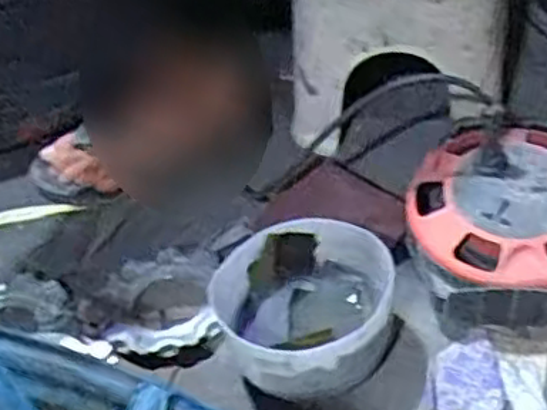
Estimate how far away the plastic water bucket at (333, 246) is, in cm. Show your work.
Endpoints: (208, 303), (393, 303)
Physical size ≈ 17.1 cm
Apparent size = 393 - 208 = 185 px
Focal length ≈ 830 px
Depth = focal length × physical size / apparent size = 830 × 17.1 / 185 = 76.7 cm
